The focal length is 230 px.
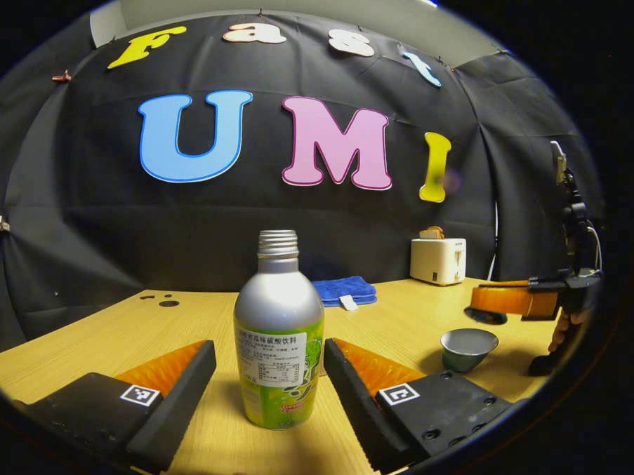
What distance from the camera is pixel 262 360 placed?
0.119 meters

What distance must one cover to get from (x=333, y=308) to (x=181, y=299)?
39.0 cm

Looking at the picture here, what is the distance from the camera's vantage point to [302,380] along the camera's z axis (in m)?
0.124

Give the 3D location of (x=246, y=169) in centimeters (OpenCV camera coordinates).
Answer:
(-17.7, -20.5, 54.3)

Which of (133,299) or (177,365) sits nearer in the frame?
(177,365)

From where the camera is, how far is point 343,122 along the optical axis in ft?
1.975

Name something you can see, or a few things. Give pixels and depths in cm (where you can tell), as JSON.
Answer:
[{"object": "grey-blue teacup", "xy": [467, 348]}, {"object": "upright water bottle", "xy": [278, 334]}, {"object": "bench", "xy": [424, 320], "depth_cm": 39.8}]

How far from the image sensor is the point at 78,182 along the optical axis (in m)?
0.359

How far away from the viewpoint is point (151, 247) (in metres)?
0.497

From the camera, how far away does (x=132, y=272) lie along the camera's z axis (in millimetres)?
485

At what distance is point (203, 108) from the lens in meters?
0.465

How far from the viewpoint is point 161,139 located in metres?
0.438

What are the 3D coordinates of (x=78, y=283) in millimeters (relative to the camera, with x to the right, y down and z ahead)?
(-725, 169, 382)

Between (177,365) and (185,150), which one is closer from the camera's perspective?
(177,365)

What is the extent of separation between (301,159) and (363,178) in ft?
0.657

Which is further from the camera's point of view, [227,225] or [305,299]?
[227,225]

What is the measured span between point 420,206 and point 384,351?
0.628 m

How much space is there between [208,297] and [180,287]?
106mm
